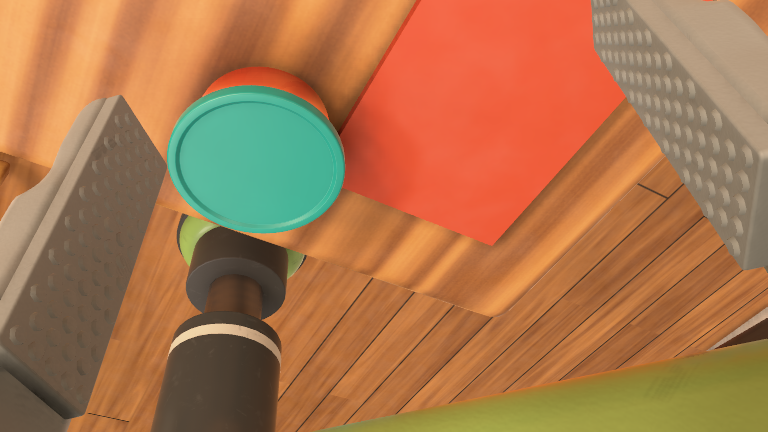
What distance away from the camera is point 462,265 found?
0.512 meters

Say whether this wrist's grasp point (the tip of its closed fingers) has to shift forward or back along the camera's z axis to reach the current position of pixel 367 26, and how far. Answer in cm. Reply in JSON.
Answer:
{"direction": "forward", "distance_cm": 23.0}

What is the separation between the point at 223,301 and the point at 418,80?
37.9cm

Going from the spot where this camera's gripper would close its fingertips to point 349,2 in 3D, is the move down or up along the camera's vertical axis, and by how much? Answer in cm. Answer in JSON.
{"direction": "up", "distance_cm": 9.0}

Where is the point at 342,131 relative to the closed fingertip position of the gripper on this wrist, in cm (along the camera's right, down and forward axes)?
(-2.1, -2.2, 26.5)

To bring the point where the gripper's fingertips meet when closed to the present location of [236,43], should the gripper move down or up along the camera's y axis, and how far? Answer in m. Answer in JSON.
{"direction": "up", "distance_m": 0.070}

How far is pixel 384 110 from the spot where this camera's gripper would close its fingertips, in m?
0.259

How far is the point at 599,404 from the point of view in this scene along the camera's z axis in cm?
4.6

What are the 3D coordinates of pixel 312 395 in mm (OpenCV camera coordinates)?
(-229, 575, 2012)

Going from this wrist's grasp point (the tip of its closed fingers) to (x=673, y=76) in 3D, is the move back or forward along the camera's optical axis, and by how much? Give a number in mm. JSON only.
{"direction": "back", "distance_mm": 44}

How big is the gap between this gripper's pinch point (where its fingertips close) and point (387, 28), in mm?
244

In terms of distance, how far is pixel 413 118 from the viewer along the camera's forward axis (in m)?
0.404

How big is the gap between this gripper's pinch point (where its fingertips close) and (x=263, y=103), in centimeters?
21.5

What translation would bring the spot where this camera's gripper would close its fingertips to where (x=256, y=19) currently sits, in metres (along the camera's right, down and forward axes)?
(-0.068, -0.082, 0.223)

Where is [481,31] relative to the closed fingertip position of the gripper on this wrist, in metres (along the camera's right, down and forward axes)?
(0.063, -0.075, 0.225)

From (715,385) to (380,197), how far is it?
1.324ft

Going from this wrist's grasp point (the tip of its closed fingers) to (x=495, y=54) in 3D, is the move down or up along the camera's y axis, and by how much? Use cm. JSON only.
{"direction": "up", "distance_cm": 6.4}

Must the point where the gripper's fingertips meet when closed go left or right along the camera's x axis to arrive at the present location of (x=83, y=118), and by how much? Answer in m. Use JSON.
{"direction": "left", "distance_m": 0.059}

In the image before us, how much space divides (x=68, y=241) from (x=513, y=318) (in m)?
1.782

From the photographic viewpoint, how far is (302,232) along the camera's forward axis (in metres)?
0.478
